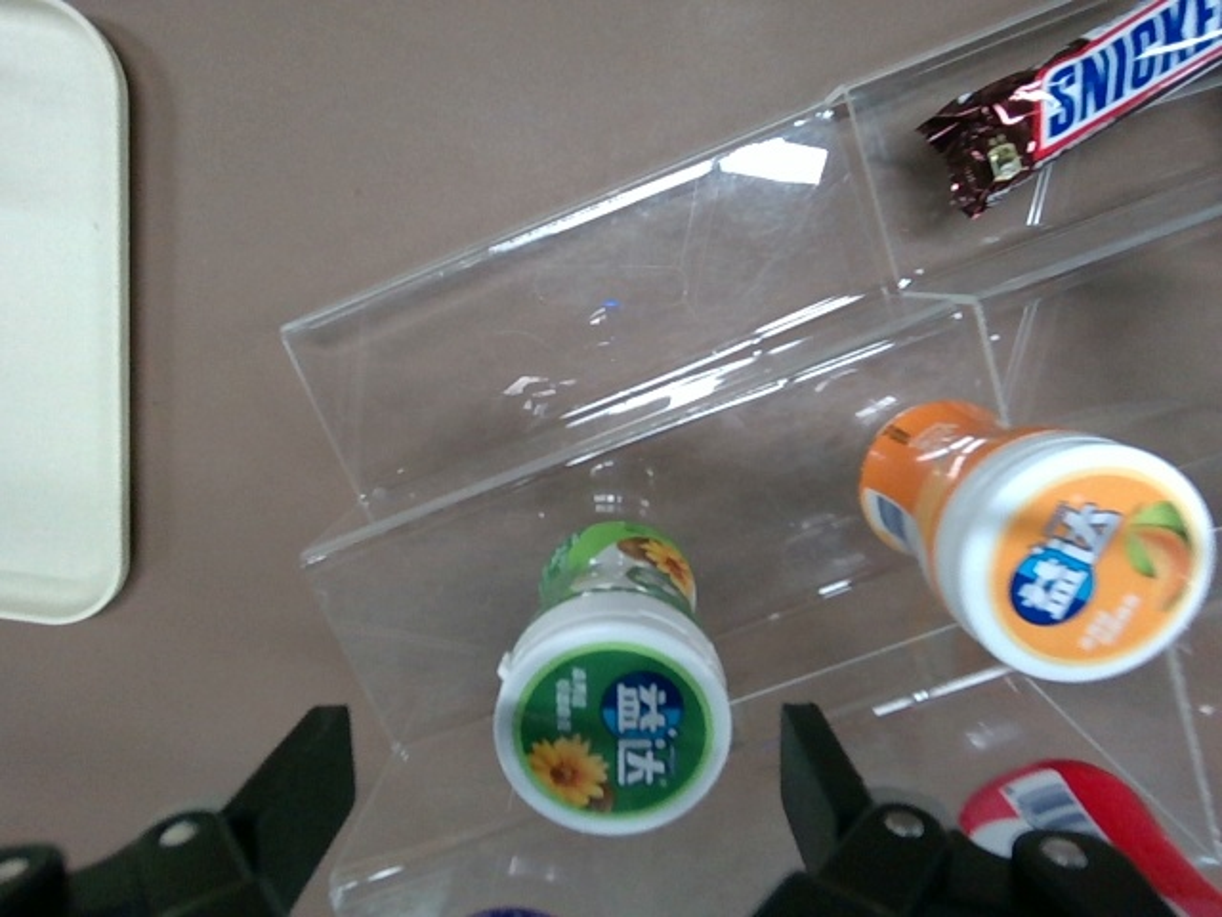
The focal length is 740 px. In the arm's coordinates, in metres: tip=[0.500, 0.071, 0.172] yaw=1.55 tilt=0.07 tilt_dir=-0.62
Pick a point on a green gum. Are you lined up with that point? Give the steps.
Green gum: pixel (615, 703)
Where the gripper would land: (578, 688)
Offset right in the picture: about 0.008 m
Offset up in the picture: about -0.004 m
Picture right, in the arm's axes = (cos(yaw), sin(yaw)) = (cos(1.55), sin(1.55)) = (0.021, 1.000)
Picture up, in the arm's axes = (-sin(yaw), cos(yaw)) = (-1.000, 0.021)
Move = offset right * picture right + offset up * picture up = 0.008 * (0.021, 1.000) + (-0.004) * (-1.000, 0.021) = (0.004, 0.008) m
Target = tip + move = (0.500, 0.071) + (0.004, 0.008) = (0.504, 0.079) m
Length of the move = sqrt(0.004^2 + 0.008^2) = 0.009 m
Lined up (within 0.02 m)? 0.009 < 0.02, so yes
